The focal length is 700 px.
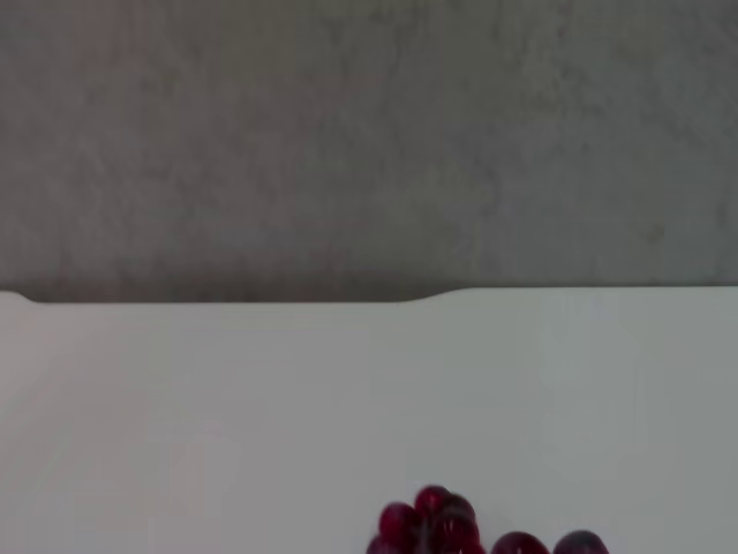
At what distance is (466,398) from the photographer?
0.390m

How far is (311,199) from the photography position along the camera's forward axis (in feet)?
1.722

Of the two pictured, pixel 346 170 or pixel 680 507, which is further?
pixel 346 170

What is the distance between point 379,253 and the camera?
532 mm

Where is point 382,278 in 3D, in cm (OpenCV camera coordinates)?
(0.4, 0.0, 54.2)

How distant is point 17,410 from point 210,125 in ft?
0.769

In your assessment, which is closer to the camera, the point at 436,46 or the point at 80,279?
the point at 436,46

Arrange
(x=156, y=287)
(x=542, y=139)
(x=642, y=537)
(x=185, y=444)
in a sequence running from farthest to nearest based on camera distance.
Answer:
(x=156, y=287) > (x=542, y=139) > (x=185, y=444) > (x=642, y=537)

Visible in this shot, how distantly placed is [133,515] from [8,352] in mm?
229

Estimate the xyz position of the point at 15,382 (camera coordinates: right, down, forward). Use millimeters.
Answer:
(-233, 67, 454)

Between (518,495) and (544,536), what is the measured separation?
26 mm

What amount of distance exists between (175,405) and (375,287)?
0.192m

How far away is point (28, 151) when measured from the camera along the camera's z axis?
1.864ft

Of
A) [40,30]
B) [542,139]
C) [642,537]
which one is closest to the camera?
[642,537]

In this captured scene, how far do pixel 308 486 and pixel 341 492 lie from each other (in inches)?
0.69

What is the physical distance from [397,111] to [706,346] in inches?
9.77

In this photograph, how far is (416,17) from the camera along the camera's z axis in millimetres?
459

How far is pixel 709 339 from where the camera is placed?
0.426m

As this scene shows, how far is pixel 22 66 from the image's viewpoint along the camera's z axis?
1.775ft

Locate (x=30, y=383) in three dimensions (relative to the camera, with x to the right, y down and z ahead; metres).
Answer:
(-0.221, 0.067, 0.451)

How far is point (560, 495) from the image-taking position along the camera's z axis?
0.314 m

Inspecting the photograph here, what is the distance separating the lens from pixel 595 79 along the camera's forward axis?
44.8cm

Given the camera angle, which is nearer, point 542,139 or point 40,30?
point 542,139
